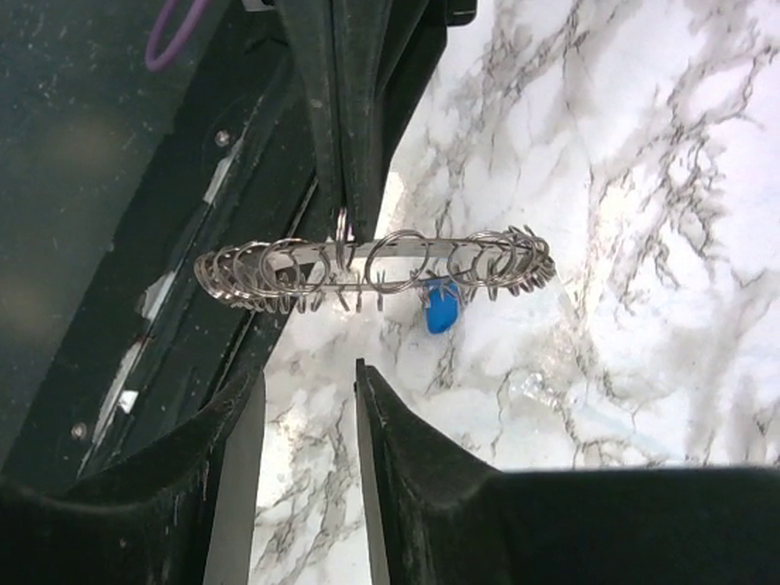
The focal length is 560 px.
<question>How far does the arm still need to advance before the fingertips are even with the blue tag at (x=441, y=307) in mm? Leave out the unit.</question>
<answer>152</answer>
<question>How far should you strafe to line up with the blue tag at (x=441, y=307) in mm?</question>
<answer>right 79</answer>
